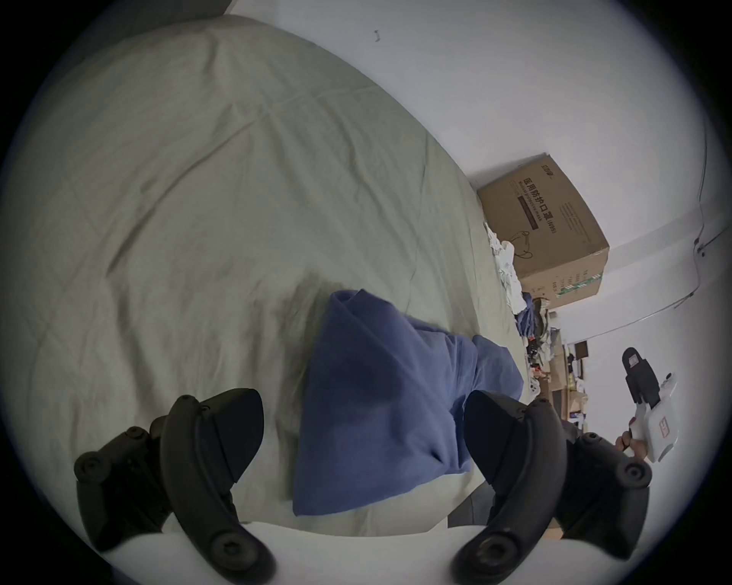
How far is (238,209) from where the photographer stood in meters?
0.14

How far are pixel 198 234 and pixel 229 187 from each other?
50 millimetres

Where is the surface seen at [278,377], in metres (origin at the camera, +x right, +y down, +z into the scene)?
(-0.056, 0.054, 0.125)

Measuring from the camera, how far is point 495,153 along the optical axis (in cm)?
81.2

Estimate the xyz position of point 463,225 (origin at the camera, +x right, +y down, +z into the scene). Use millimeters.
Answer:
(261, -181, 524)

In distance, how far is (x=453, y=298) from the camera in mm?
335

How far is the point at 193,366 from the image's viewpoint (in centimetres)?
9.2

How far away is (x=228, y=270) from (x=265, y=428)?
0.10m

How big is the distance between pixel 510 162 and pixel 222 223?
4.225 feet

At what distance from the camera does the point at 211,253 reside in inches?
4.59

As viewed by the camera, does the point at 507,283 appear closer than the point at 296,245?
No

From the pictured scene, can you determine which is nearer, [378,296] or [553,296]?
[378,296]

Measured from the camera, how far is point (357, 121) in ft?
1.04

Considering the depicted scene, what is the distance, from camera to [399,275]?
24.8 centimetres

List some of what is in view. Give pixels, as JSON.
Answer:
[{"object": "shirt", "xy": [380, 416]}]

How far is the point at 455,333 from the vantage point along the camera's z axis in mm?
308

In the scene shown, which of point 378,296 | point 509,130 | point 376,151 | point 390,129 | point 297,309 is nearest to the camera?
point 297,309

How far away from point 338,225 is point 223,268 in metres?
0.12
